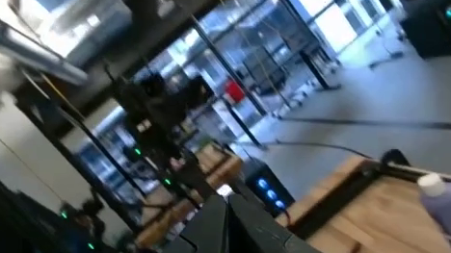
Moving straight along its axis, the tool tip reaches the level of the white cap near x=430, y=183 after 0.296 m.
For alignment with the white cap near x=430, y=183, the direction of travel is right.
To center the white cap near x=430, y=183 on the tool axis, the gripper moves 0.305 m right and 0.128 m down.
